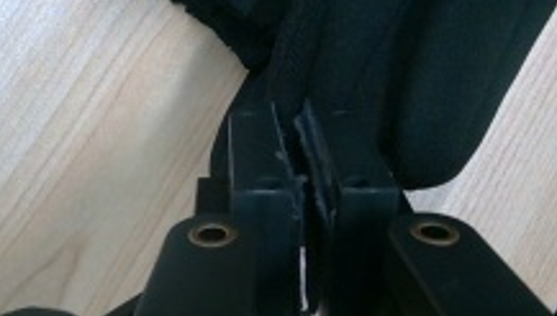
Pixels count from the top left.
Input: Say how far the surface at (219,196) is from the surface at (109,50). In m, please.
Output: 0.059 m
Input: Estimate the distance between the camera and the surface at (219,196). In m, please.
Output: 0.096 m
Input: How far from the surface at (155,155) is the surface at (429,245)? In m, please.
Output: 0.080 m
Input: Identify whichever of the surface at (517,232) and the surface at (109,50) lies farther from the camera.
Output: the surface at (517,232)
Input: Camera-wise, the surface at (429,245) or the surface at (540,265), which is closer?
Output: the surface at (429,245)
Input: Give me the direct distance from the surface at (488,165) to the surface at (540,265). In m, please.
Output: 0.033 m
